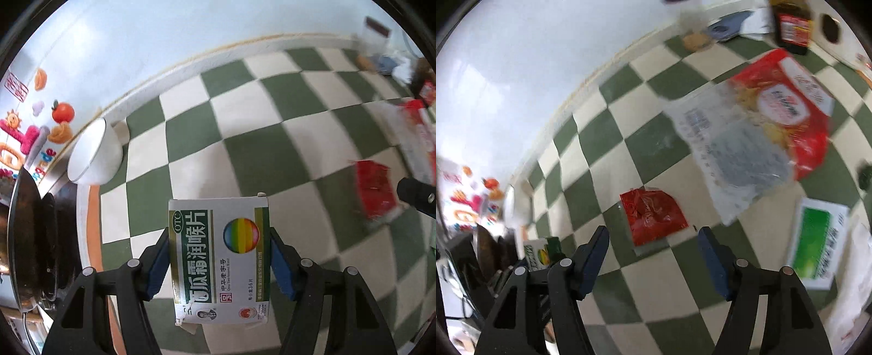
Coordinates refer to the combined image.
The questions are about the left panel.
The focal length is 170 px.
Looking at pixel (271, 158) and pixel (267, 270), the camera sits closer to pixel (267, 270).
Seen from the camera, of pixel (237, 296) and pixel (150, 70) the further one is pixel (150, 70).
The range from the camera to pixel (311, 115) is 18.0 cm.
